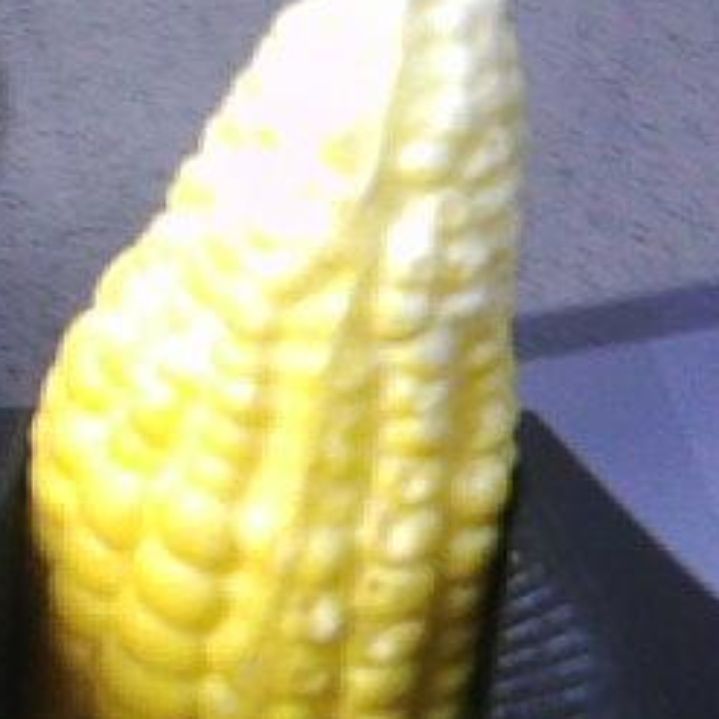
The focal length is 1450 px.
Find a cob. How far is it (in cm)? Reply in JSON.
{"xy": [272, 435], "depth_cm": 9.5}
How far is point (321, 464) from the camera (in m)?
0.095
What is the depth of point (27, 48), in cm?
65.4
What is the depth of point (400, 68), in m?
0.100
